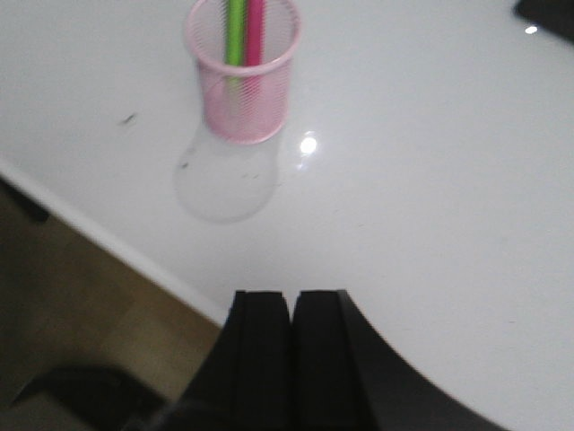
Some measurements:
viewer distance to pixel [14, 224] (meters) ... 1.23
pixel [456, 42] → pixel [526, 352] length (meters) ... 0.32
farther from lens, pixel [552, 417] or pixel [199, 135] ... pixel [199, 135]
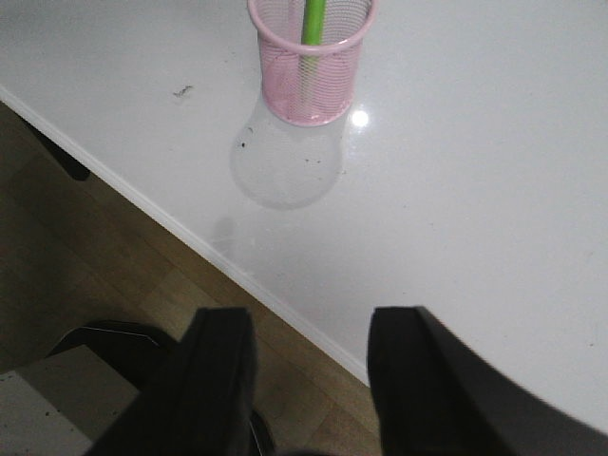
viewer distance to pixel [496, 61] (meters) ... 0.43
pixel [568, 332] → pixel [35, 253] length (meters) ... 1.21
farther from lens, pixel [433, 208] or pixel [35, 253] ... pixel [35, 253]
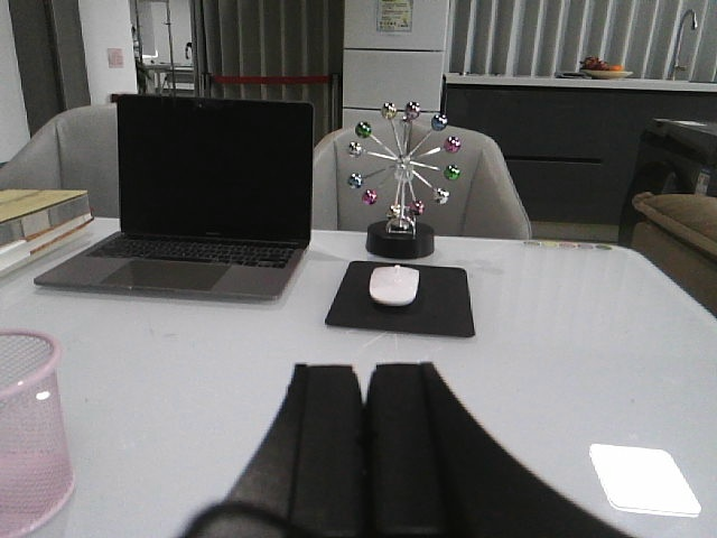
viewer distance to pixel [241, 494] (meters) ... 0.08
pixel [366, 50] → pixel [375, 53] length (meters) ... 0.05
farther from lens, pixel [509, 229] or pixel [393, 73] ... pixel [393, 73]
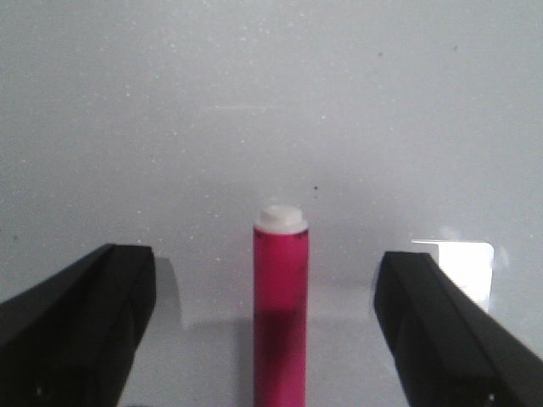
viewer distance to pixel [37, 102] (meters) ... 0.12
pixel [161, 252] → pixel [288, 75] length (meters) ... 0.07
